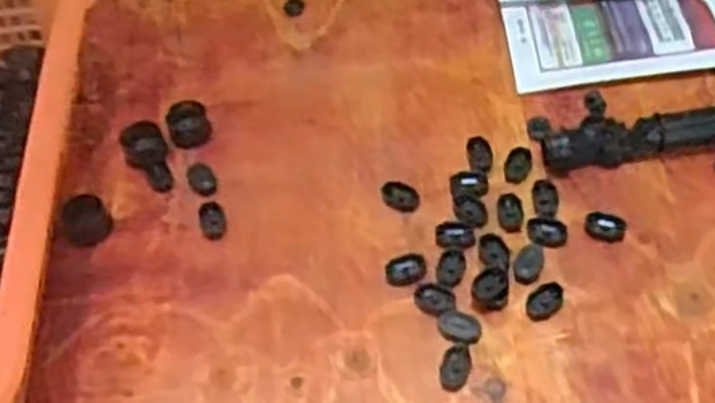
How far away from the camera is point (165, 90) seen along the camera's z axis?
61.4cm

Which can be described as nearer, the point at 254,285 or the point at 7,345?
the point at 7,345

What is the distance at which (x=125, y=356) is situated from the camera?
504 mm

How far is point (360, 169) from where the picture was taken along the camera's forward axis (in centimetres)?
55.9

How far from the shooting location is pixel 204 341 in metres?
0.504

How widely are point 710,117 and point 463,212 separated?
0.499 ft

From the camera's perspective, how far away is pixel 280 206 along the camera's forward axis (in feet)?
1.802

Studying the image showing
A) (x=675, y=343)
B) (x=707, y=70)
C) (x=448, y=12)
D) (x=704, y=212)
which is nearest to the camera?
(x=675, y=343)

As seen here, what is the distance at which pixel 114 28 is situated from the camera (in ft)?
2.140

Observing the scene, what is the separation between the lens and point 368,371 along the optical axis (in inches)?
19.02

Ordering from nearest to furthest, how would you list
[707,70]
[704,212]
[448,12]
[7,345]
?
[7,345] < [704,212] < [707,70] < [448,12]

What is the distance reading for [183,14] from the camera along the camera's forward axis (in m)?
0.655

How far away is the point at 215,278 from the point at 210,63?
16.5 cm

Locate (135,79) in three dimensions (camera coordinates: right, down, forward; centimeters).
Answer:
(-14.2, -7.8, 62.3)

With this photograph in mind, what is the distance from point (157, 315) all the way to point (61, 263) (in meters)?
0.071

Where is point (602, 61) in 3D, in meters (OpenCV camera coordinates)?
(0.151, -0.086, 0.582)

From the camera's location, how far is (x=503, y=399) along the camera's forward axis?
0.465 m

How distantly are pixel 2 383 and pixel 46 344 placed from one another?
10.3 centimetres

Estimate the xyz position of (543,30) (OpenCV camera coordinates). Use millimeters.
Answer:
(118, -108, 599)

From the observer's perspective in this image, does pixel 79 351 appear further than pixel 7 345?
Yes

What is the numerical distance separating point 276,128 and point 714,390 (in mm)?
290

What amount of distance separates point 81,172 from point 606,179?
309mm
